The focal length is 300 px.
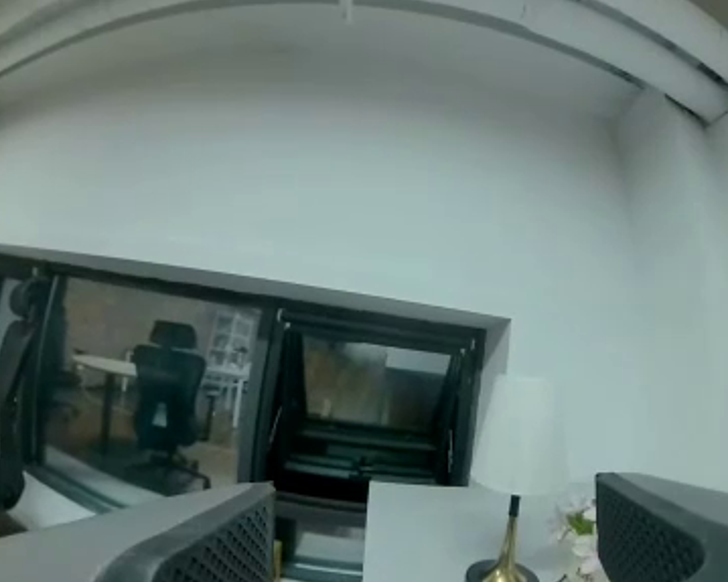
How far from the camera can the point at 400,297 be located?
1028mm

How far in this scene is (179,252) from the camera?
1131mm

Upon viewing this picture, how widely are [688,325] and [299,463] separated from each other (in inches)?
69.98

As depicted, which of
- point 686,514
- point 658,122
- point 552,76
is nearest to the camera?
point 686,514

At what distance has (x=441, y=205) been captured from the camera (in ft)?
3.67

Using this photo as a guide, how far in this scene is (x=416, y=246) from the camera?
107.5cm

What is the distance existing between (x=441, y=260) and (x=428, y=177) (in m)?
0.36

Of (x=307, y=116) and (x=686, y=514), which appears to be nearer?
(x=686, y=514)

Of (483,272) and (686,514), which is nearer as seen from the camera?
(686,514)

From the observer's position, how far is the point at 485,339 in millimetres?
1195

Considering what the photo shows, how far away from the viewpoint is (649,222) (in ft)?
3.02

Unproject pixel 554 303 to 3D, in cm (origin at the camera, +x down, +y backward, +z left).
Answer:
(3.5, -98.2, -69.5)

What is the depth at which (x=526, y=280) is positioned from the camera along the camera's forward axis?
3.326 ft

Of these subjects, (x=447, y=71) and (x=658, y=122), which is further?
(x=447, y=71)

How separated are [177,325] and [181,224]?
1.668 feet

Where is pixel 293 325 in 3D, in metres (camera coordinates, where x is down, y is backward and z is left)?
(0.142, -1.299, 0.301)

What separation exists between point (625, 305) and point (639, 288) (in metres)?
0.10

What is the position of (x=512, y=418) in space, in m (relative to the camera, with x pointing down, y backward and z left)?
(0.183, -0.377, -0.207)

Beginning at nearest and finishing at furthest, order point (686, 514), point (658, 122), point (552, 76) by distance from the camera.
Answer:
point (686, 514)
point (658, 122)
point (552, 76)

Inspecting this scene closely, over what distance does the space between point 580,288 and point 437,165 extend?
757mm

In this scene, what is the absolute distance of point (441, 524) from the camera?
1.902 ft

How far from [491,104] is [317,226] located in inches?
39.72

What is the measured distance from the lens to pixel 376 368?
1.37 meters
